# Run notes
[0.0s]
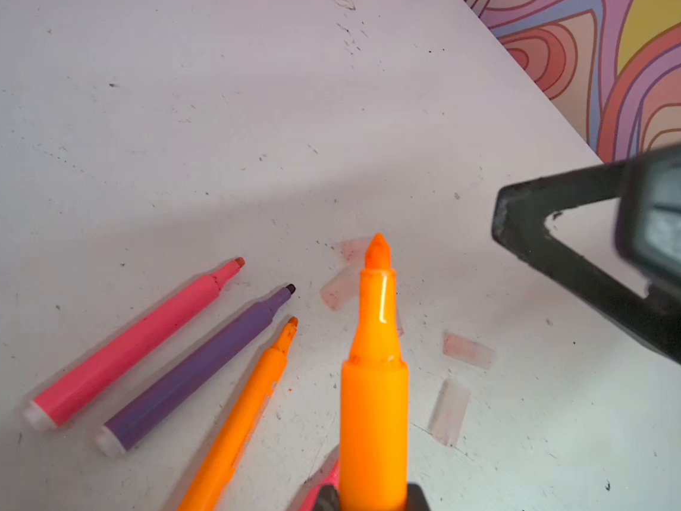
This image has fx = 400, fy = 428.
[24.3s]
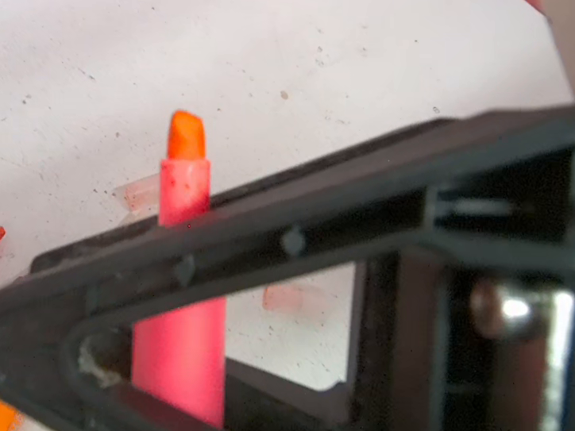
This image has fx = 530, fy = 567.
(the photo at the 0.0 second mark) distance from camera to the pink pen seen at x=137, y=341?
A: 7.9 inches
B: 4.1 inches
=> A
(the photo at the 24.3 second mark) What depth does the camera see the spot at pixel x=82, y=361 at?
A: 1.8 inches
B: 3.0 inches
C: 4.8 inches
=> B
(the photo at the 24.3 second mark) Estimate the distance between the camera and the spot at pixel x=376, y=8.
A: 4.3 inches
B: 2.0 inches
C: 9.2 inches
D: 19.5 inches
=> D
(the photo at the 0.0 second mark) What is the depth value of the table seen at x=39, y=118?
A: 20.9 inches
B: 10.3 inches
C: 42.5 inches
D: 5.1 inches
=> B
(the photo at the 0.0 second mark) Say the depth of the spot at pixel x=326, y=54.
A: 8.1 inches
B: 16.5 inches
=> B
